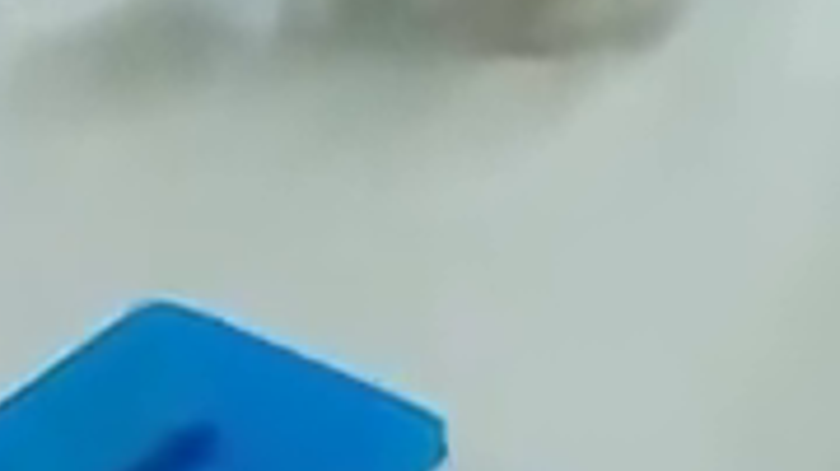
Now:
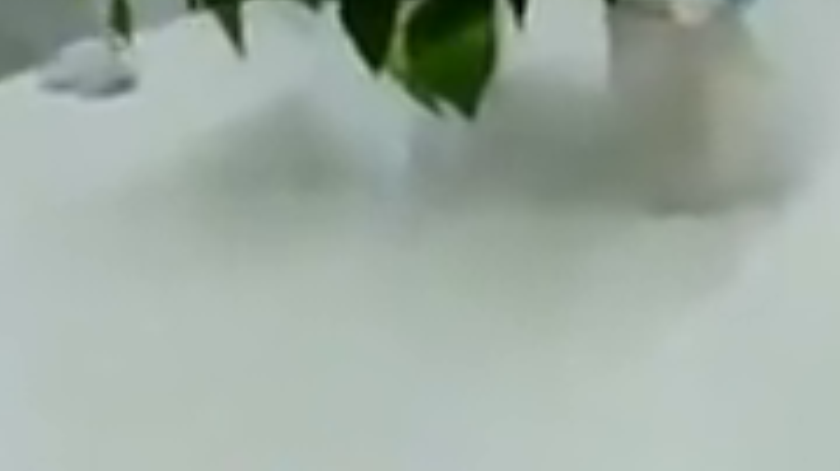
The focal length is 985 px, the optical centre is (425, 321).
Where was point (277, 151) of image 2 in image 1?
[163, 31]
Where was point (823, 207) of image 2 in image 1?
[682, 49]
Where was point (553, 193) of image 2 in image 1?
[416, 45]
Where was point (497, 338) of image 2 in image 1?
[343, 165]
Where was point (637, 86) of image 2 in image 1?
out of view
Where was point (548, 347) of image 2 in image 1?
[390, 170]
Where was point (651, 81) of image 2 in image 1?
out of view
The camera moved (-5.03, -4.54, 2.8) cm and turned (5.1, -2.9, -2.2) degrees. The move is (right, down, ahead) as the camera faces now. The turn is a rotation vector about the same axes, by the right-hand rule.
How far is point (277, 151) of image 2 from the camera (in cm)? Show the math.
Match in image 1: (163, 31)
Lens distortion: too large to triangulate
Depth ≈ 72.5 cm
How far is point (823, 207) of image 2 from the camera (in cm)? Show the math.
Match in image 1: (682, 49)
Lens distortion: too large to triangulate
Depth ≈ 60.5 cm
